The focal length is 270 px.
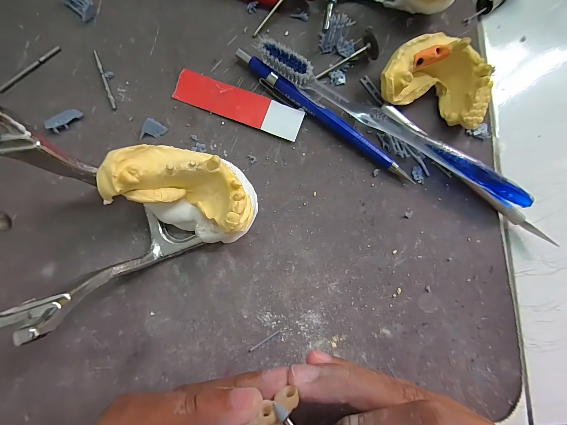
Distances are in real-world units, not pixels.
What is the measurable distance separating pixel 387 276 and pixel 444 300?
0.125ft

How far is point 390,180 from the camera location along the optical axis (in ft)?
0.570

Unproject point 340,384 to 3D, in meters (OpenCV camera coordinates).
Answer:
(0.023, 0.069, 0.107)

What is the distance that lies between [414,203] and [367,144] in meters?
0.050

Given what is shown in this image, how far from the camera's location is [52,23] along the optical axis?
6.78 inches

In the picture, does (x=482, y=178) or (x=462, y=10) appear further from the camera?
(x=462, y=10)

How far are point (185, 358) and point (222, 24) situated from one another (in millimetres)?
214

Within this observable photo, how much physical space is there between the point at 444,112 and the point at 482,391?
0.571ft

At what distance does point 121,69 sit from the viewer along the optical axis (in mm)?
172

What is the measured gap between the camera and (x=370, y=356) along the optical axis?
158mm

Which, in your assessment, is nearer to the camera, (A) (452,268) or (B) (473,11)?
(A) (452,268)

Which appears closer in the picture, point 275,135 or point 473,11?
point 275,135

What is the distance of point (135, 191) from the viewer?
132mm

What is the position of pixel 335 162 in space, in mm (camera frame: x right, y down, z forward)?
(34, -33, 173)

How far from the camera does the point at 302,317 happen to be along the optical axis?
0.158 meters

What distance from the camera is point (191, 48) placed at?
0.582 ft

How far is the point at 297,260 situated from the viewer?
0.533 feet

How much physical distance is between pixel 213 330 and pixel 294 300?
5.0 centimetres

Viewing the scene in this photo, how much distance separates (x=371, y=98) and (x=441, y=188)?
0.249 ft

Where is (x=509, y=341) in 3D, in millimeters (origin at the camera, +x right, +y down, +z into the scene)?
(136, 78, 160)

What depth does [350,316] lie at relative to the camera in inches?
6.30
